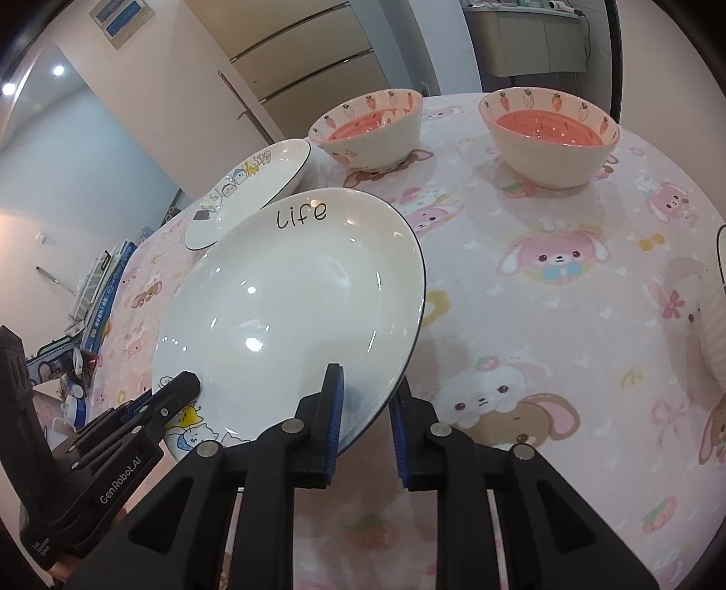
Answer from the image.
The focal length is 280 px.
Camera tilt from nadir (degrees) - 38 degrees
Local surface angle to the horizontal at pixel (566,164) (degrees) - 70 degrees
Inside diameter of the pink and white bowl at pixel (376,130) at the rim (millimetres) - 115 millimetres
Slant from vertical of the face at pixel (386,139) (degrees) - 17 degrees
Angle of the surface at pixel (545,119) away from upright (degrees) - 29 degrees
